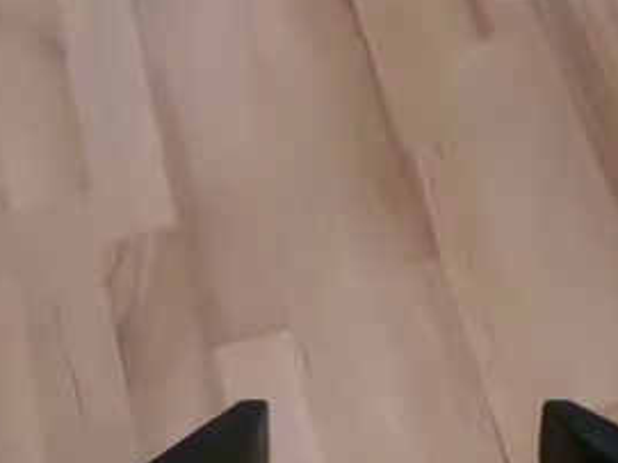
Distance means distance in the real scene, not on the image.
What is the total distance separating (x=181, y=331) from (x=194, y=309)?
0.049 ft

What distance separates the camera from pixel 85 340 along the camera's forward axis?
0.404 m

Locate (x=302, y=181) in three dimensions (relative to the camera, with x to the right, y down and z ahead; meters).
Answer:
(-0.003, -0.029, 0.442)

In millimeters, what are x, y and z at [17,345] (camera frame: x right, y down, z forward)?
(-158, 62, 404)

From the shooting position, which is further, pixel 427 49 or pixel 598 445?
pixel 427 49

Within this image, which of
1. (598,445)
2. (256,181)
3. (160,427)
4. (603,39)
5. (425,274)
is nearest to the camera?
(598,445)

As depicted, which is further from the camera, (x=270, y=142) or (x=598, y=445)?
(x=270, y=142)

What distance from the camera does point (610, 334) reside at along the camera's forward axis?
396 millimetres

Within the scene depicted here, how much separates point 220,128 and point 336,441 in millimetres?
201

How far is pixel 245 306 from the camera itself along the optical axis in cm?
40.9

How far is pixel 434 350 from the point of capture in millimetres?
395

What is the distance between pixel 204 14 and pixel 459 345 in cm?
27.0

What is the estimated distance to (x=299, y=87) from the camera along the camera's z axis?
1.544 ft

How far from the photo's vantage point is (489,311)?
40.4cm

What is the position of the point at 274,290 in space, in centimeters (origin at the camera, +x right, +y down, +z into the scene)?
(-1.8, 3.4, 41.3)

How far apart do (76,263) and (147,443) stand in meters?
0.112

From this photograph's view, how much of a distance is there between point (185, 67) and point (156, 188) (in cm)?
8.6

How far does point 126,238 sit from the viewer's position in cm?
43.0

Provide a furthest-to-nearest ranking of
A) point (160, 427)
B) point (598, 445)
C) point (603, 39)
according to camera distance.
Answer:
point (603, 39) > point (160, 427) > point (598, 445)

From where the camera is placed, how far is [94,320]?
0.408 m

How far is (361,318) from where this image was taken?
0.404 meters

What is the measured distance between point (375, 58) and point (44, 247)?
23.1cm

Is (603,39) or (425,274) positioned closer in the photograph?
(425,274)
